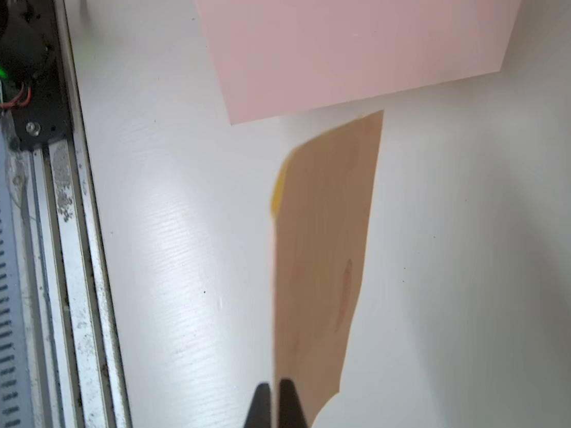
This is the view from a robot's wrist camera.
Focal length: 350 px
How far is the surface at <277, 406> away from the surface at <73, 170>? -> 14.8 inches.
Give me the range from the camera to the surface at <355, 0>. -> 9.2 inches.
Say how far the surface at <387, 390> is from the surface at <457, 24>. -> 10.8 inches.
Which is the more faraway one, the surface at <387, 390> or the surface at <277, 406>? -> The surface at <387, 390>.
